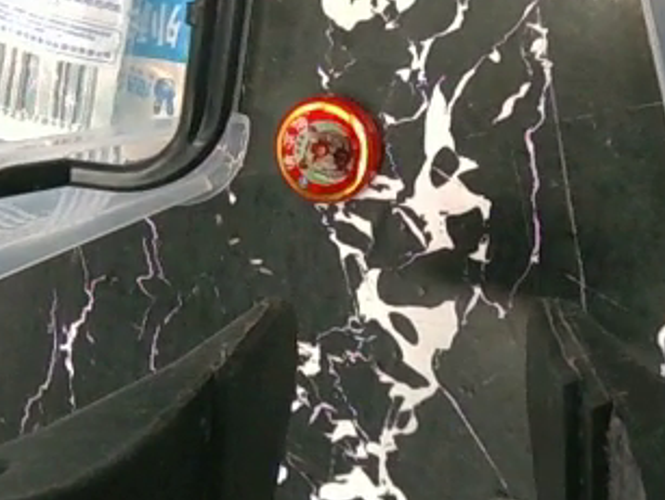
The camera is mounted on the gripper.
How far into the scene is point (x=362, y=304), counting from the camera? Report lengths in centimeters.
approximately 22.0 cm
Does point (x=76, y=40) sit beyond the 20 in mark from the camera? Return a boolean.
false
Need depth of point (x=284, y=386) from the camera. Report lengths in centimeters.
approximately 13.8 cm
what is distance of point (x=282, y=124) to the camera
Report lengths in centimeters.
approximately 20.8 cm
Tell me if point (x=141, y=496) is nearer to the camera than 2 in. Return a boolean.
false
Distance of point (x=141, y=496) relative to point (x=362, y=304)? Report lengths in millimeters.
approximately 150 mm
